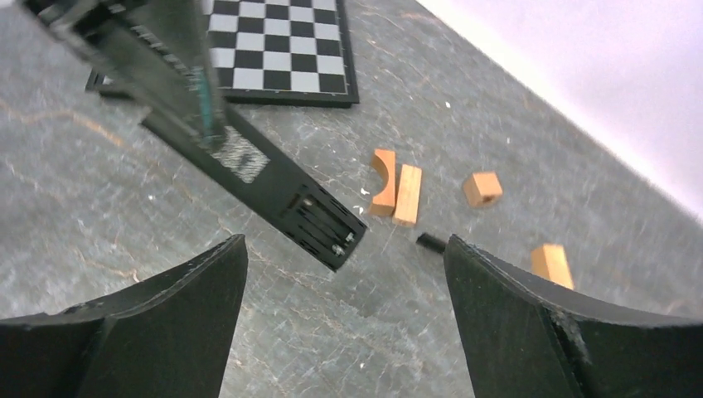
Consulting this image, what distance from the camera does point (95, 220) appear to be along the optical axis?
348mm

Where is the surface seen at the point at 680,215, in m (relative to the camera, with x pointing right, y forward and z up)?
(0.448, 0.481, -0.021)

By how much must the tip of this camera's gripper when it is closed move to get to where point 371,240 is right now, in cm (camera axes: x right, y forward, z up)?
(2.5, 23.7, -2.7)

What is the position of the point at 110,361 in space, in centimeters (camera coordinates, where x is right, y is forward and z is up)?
(-4.2, 6.3, -2.9)

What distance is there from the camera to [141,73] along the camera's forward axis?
169mm

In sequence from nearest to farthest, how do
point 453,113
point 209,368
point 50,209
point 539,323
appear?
point 539,323, point 209,368, point 50,209, point 453,113

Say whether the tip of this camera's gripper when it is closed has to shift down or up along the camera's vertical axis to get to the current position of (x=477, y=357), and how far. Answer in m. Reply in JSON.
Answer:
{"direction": "down", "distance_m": 0.032}

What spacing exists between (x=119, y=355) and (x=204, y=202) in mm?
332

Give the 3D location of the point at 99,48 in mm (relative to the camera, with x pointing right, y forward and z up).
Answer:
(-110, 157, 67)

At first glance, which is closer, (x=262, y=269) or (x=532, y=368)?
(x=532, y=368)

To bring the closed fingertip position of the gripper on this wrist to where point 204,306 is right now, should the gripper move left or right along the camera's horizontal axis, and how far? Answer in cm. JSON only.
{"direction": "left", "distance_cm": 4.0}

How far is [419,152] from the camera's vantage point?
18.09 inches

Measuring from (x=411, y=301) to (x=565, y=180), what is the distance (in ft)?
0.942

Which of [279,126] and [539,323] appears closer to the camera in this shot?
[539,323]

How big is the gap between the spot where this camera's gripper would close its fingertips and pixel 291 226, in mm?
82

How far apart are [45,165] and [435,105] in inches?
18.49

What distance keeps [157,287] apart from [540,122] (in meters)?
0.566

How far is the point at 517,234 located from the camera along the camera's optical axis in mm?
422

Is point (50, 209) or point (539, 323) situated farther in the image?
point (50, 209)

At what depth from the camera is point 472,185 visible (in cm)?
42.2

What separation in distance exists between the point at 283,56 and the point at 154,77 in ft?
1.088

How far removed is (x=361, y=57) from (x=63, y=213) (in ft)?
1.370

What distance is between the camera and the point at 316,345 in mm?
325

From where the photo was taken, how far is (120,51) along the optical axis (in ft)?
0.536

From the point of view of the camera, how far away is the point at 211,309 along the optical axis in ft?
0.353

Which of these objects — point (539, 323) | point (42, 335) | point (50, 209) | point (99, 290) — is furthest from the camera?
point (50, 209)

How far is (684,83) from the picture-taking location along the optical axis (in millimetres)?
444
